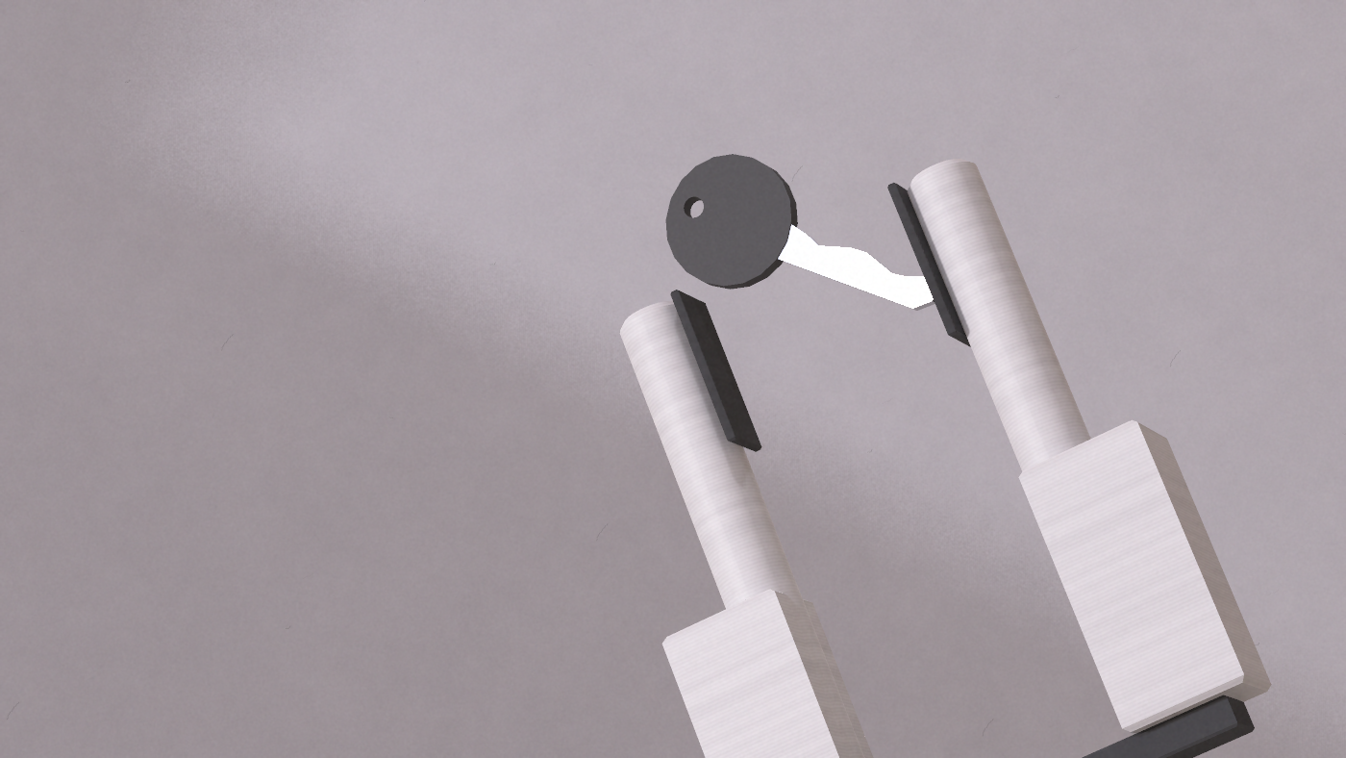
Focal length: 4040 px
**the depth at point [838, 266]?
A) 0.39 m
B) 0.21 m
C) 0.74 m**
C

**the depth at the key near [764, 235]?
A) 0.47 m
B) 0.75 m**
B

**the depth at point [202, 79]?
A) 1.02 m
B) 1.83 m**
B

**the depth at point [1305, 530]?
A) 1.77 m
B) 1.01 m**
A

